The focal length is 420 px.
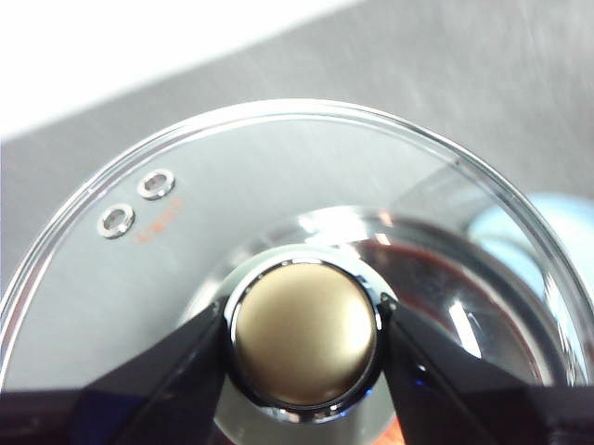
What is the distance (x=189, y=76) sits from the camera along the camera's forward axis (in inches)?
26.79

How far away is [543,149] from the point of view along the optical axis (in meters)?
0.52

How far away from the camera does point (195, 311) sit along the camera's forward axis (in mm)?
323

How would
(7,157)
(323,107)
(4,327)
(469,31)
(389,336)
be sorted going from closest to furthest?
(389,336) < (4,327) < (323,107) < (7,157) < (469,31)

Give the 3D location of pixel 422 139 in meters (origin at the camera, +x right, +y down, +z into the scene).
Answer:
(0.064, -0.045, 0.226)

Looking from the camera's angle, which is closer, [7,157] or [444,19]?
[7,157]

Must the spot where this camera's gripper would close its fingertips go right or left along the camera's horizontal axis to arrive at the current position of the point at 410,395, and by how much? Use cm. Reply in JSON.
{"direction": "right", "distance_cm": 2.4}

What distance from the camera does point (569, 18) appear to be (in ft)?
2.26

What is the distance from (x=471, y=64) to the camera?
639 millimetres

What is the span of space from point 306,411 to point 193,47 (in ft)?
2.17

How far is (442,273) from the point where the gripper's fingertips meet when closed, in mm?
93

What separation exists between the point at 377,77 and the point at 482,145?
7.76 inches

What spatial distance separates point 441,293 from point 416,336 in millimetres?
102

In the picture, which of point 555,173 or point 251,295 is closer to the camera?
point 251,295

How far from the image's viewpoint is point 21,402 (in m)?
0.06

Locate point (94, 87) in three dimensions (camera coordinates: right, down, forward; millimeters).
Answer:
(-305, -197, 616)

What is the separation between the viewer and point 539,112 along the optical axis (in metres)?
0.56

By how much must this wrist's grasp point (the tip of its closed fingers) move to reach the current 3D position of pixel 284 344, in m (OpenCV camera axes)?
(-0.005, 0.004, -0.026)

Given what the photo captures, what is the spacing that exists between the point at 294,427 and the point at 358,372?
0.04 meters

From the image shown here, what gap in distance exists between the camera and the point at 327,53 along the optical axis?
691 mm

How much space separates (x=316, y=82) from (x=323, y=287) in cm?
58.6

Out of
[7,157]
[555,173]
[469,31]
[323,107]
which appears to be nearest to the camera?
[323,107]

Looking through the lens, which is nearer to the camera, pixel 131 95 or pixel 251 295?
pixel 251 295

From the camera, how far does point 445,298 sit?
194 millimetres

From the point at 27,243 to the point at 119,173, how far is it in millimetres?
373

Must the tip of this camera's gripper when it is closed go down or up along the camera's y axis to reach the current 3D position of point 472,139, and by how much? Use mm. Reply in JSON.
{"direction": "up", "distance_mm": 135}

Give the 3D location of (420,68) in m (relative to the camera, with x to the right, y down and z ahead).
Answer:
(0.178, -0.237, 0.646)
